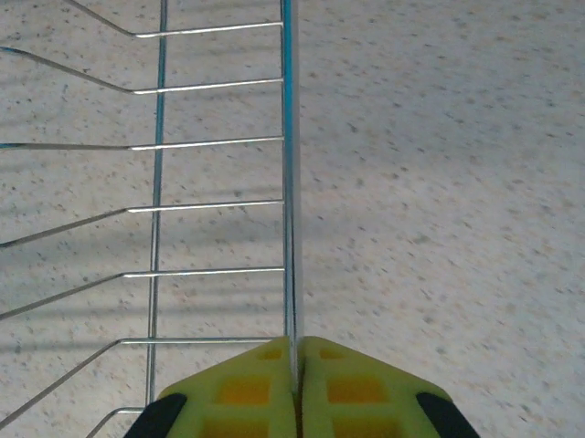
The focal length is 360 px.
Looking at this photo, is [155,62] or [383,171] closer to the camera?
[383,171]

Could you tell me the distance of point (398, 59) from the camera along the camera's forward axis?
209 millimetres

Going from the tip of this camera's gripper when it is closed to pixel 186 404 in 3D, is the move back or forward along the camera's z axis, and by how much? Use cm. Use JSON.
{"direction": "back", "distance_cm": 3.3}

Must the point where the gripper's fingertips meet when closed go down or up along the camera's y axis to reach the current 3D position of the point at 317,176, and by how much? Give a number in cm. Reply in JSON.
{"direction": "up", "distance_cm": 6.1}

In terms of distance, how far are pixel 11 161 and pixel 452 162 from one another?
0.912 feet

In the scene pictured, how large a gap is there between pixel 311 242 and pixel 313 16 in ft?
0.45

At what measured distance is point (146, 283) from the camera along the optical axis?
8.52 inches

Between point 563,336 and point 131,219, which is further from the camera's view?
point 131,219

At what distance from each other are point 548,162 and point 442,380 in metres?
0.13

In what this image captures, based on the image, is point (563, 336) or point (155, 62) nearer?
point (563, 336)

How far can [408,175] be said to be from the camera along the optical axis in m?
0.20

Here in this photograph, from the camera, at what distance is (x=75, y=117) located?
23.1 centimetres

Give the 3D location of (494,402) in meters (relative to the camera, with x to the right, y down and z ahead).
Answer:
(0.107, 0.096, 0.188)

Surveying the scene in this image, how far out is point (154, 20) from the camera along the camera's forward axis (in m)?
0.23

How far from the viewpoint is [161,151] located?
8.55 inches

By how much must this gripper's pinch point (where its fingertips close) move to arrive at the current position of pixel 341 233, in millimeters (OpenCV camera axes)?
(26, -29, 111)

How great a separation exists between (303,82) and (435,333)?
163 millimetres

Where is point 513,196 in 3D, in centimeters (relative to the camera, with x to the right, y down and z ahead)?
(12.1, -1.4, 19.5)

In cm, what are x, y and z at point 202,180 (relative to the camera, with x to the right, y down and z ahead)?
(-5.5, -2.6, 21.7)

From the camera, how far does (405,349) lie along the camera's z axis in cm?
19.5

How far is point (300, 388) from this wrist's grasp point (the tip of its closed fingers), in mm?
28

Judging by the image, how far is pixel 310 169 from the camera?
0.21 m

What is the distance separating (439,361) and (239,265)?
123 mm

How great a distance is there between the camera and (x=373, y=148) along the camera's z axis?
20.6 cm

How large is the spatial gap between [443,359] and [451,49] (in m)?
0.17
